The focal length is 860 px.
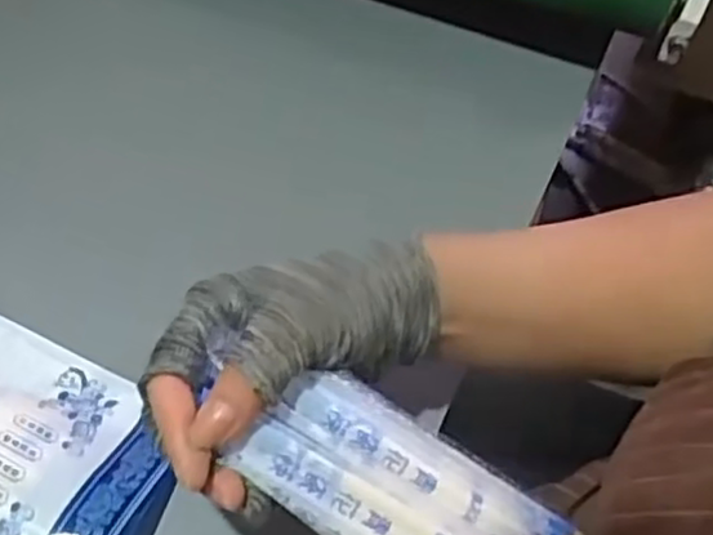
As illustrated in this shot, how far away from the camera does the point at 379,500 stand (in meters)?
0.34

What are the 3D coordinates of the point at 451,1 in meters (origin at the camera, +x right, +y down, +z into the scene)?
(0.059, -0.173, 0.570)

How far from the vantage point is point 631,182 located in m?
1.21

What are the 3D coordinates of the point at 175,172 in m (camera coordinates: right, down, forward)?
(-0.153, -0.081, 0.707)

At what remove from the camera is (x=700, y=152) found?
1.27 metres

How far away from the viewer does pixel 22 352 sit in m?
0.43

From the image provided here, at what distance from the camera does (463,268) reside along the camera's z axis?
0.38 metres

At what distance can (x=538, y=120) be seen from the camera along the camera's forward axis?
63.3cm

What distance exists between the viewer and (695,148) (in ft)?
4.15

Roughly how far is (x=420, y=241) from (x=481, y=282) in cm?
3.1

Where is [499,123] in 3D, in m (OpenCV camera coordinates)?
(0.097, -0.104, 0.637)

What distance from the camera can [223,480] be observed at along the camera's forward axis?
32.2 centimetres

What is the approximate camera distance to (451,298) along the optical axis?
1.241 feet
